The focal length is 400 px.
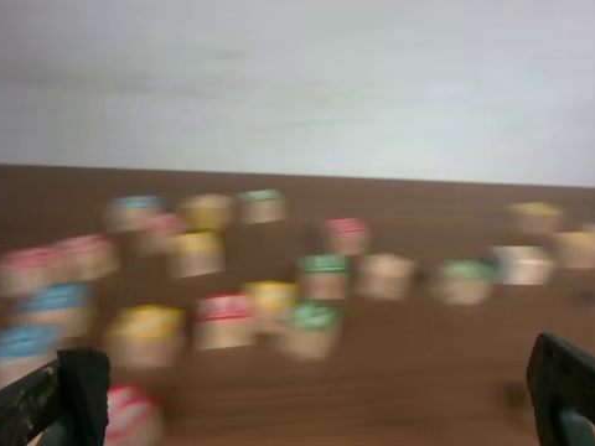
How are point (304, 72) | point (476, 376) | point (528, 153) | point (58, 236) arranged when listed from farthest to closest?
point (528, 153), point (304, 72), point (58, 236), point (476, 376)

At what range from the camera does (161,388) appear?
0.282 metres

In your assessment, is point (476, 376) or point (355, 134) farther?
point (355, 134)

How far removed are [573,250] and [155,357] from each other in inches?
17.67

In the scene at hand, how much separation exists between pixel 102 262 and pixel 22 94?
0.312 metres

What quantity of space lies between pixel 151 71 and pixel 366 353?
0.447 m

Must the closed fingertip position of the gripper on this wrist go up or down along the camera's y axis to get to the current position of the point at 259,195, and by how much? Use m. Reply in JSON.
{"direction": "up", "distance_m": 0.067}

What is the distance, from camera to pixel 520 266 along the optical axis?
0.408m

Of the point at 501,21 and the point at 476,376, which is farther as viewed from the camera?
the point at 501,21

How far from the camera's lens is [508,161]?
2.114ft

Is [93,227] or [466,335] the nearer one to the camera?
[466,335]

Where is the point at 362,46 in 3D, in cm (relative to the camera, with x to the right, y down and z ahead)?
(8.8, -23.8, 54.0)

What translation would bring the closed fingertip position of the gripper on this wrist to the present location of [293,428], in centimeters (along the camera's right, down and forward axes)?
(-0.4, 10.1, 16.8)

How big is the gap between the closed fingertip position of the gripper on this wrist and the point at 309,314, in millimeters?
222

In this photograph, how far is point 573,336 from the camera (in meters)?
0.355

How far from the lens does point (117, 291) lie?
36.6cm

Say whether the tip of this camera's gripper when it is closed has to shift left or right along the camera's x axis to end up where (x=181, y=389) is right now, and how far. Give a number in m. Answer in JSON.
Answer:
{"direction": "left", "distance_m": 0.082}

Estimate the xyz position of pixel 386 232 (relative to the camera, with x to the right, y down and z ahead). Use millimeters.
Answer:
(109, 11, 494)

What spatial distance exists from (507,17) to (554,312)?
399 millimetres

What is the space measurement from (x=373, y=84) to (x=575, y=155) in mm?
371

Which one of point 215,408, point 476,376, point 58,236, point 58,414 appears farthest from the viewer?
point 58,236

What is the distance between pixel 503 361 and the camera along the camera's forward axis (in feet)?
1.065

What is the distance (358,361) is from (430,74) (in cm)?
42.9

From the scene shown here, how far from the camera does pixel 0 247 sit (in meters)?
0.412

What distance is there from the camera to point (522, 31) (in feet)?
1.793

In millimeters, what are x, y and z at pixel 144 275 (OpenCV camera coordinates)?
(-146, 50, 388)

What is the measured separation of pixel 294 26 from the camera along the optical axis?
0.521 metres
